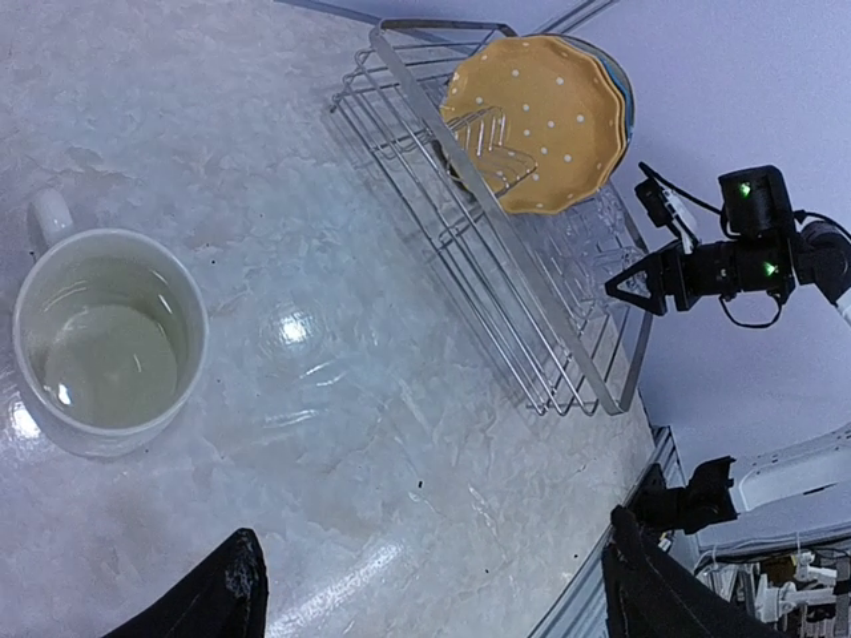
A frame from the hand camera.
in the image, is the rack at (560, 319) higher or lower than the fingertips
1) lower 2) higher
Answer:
2)
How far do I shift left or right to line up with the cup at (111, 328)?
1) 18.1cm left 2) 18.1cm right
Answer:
1)
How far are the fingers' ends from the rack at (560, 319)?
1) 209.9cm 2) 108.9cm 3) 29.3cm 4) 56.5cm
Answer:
3)
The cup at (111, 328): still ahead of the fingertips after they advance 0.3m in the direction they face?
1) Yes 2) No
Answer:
2)
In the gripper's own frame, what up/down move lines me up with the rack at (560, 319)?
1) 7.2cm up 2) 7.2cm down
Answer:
2)
